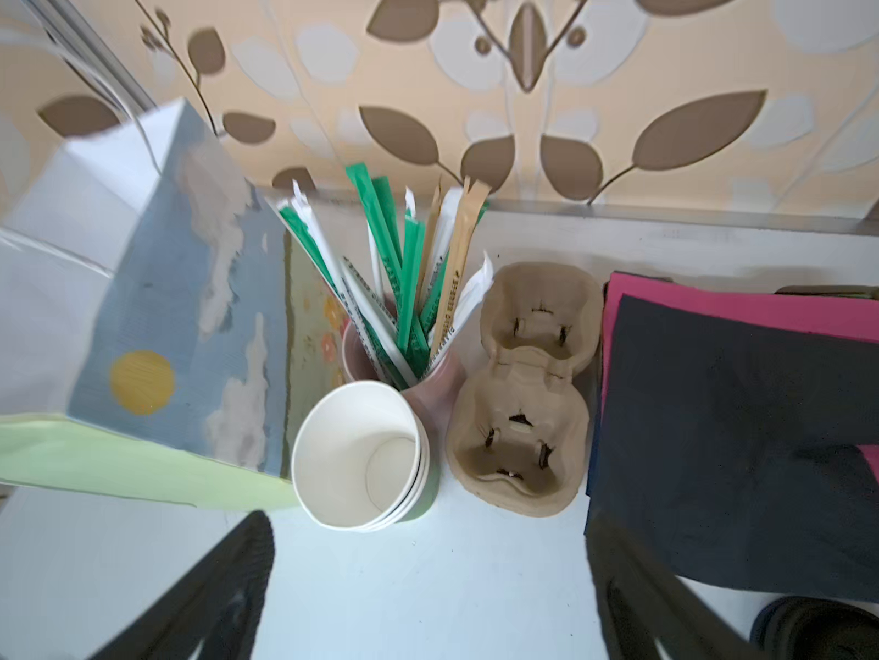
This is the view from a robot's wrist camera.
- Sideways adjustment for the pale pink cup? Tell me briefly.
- From here, 6 millimetres to the right.
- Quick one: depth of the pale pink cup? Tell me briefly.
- Depth: 311 millimetres.
